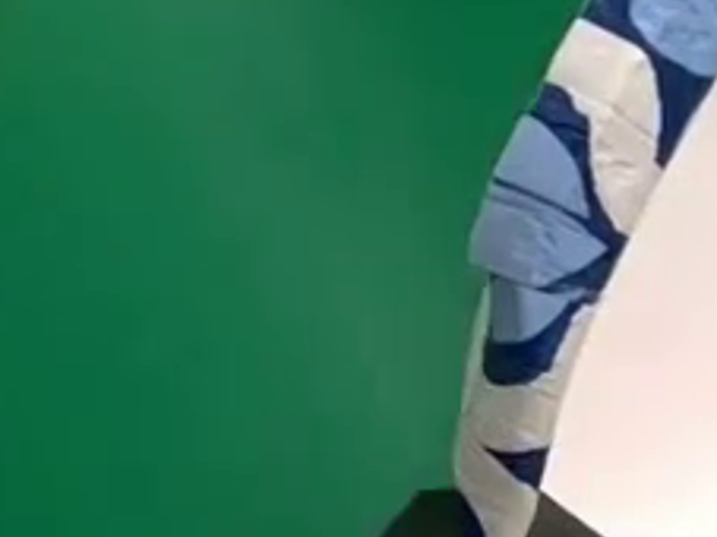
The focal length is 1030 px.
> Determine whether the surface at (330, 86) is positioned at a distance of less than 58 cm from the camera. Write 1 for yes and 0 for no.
1
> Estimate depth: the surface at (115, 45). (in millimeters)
It's roughly 346 mm from the lens.
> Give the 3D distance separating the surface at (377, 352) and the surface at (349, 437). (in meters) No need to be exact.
Around 0.03 m.
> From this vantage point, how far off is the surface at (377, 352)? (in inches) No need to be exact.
Maybe 12 in.
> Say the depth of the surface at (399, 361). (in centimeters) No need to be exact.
It's roughly 31 cm from the lens.
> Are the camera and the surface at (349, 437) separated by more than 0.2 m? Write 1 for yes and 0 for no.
1
